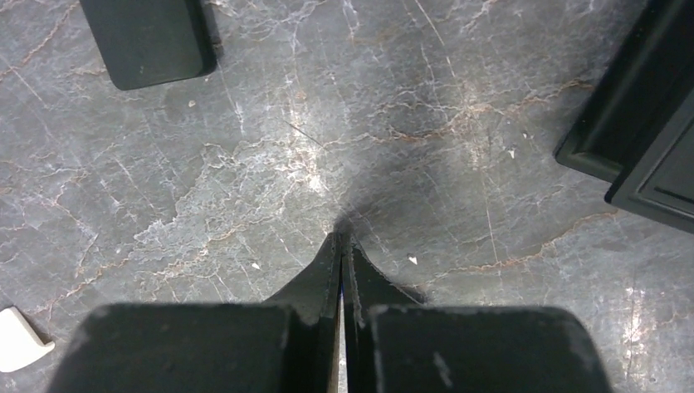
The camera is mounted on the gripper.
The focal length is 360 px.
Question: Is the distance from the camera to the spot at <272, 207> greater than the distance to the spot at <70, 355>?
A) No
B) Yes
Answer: B)

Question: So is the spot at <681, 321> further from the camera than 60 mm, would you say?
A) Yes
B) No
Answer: A)

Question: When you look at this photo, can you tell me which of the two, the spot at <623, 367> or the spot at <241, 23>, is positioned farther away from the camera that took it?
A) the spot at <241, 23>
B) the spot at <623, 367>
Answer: B)

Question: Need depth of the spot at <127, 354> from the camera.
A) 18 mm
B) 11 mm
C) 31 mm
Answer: C)

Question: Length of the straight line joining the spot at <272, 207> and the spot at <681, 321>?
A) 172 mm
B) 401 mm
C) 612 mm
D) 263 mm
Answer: A)

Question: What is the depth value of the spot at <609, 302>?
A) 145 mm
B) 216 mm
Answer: A)

